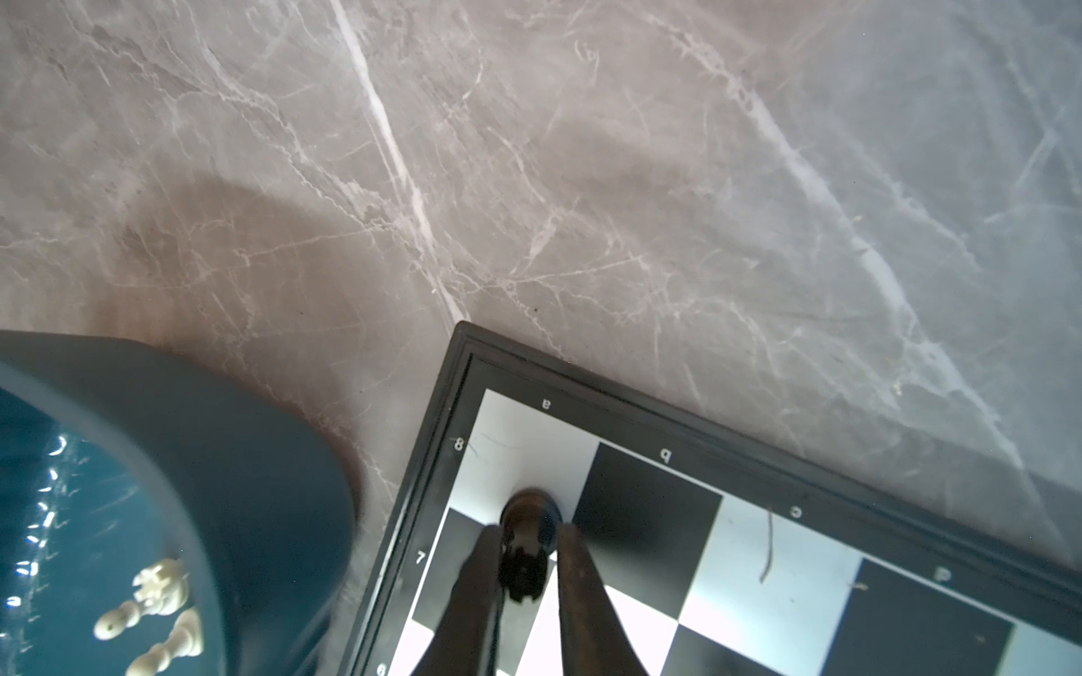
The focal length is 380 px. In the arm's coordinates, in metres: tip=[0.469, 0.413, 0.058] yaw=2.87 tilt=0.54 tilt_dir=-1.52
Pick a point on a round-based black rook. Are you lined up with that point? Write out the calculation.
Round-based black rook: at (522, 570)
Where the gripper would land: (524, 544)
Offset right in the image ~ 0.002 m
Offset up in the image ~ 0.001 m
Image right, in the arm's axes = (cos(yaw), sin(yaw)) = (cos(2.87), sin(2.87)) = (-0.963, 0.268)
Image up, in the arm's axes = (-sin(yaw), cos(yaw)) = (-0.268, -0.963)
Move = offset right * image right + offset up * image up = 0.002 * (-0.963, 0.268) + 0.001 * (-0.268, -0.963) = (-0.002, 0.000) m
New position = tip + move = (0.469, 0.413) + (-0.002, 0.000) = (0.467, 0.413) m
Length of the move = sqrt((-0.002)**2 + 0.000**2) = 0.002 m
Lined up (within 0.02 m)? 0.002 < 0.02, so yes
